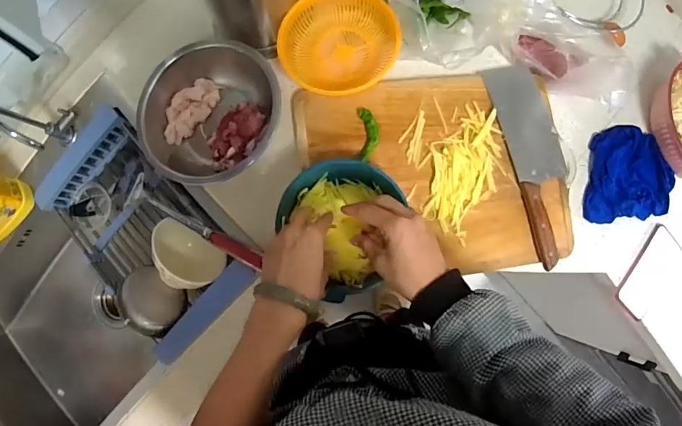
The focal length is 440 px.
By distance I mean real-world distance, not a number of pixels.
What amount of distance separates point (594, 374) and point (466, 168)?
0.343 meters

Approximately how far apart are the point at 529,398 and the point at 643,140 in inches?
20.93

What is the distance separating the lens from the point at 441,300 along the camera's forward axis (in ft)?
1.457

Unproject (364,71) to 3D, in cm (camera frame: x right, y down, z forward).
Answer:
(3.3, -20.9, 63.0)

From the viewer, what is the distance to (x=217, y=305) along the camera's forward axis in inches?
24.35

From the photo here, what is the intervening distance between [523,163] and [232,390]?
49.5 centimetres

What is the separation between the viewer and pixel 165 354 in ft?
2.026

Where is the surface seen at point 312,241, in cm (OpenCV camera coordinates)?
(-2.8, 2.8, 44.0)

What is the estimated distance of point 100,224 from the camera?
0.708 meters

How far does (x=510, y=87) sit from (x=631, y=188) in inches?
10.64

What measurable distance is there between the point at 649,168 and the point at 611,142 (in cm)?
9.6

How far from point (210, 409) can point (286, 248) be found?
173mm

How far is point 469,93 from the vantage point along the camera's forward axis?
621 mm

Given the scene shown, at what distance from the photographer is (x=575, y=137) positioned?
25.07 inches

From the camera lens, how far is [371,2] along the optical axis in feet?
1.933

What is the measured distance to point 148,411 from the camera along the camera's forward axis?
0.602 meters

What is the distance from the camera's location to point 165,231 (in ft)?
2.273

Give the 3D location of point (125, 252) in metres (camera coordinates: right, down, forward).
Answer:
(-0.378, 0.065, 0.708)
